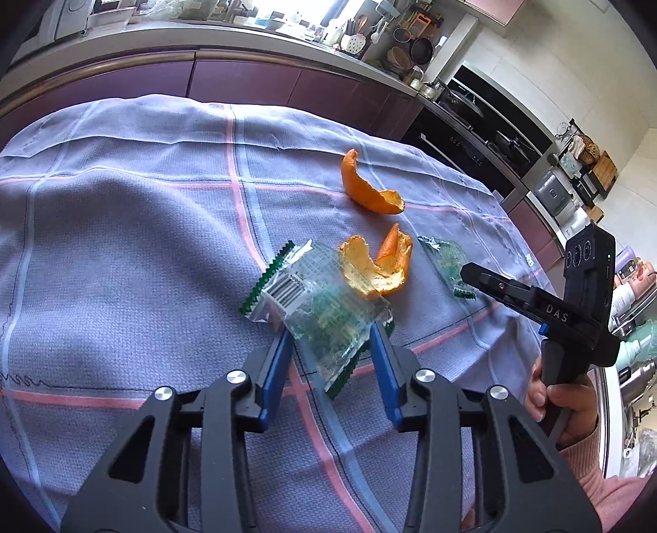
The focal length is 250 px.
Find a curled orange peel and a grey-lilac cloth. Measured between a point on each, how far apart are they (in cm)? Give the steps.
Curled orange peel: at (384, 202), depth ≈ 21.8 cm
Grey-lilac cloth: at (144, 213), depth ≈ 11.8 cm
Gap across the image ≈ 16.0 cm
Depth gap = 21.8 − 11.8 = 10.0 cm
Total distance = √(gap across the image² + depth gap²) = √(16.0² + 10.0²) = 18.9 cm
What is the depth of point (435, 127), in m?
1.321
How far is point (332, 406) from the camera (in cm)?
11.6
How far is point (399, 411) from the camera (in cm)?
6.7
